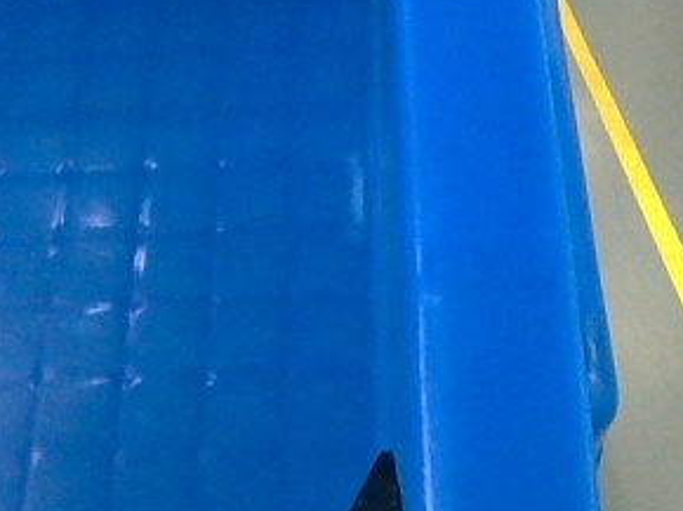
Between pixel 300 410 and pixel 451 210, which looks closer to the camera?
pixel 451 210

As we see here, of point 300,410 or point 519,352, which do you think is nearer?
point 519,352

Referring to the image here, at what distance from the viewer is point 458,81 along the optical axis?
0.09 m

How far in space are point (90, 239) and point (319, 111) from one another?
0.07 meters

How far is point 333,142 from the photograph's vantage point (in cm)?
27.8

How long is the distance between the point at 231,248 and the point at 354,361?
0.05 m

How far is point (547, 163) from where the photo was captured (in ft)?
0.29

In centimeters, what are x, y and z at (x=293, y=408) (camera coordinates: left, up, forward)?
(1.2, -3.9, 24.1)

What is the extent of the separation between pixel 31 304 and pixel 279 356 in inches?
2.73

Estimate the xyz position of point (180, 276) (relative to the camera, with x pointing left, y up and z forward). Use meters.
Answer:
(0.044, -0.006, 0.260)

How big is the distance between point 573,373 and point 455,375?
0.01 meters

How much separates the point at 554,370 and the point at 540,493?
11 mm

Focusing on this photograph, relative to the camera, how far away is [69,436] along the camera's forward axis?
24.1 cm

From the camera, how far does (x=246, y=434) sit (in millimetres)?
238

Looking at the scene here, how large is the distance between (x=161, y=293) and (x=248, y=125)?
0.188 ft

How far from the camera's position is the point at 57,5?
30.2 centimetres

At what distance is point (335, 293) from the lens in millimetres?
256

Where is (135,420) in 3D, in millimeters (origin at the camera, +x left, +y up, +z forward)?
(52, -42, 242)

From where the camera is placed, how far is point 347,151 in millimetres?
276

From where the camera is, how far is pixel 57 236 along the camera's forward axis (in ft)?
0.88

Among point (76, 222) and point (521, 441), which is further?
point (76, 222)
